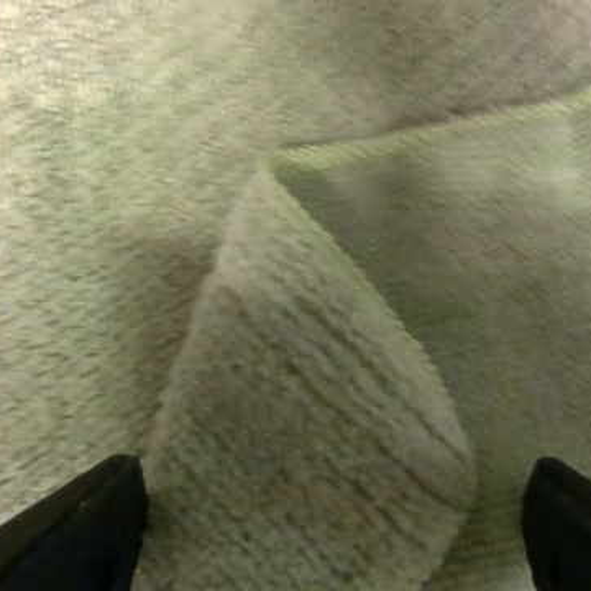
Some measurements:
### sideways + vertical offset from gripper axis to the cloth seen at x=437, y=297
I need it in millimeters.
To line the gripper up with the cloth seen at x=437, y=297 in its own frame, it should move 24 mm to the right and 21 mm up.

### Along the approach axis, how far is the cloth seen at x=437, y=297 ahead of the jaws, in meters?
0.03 m in the pointing direction.

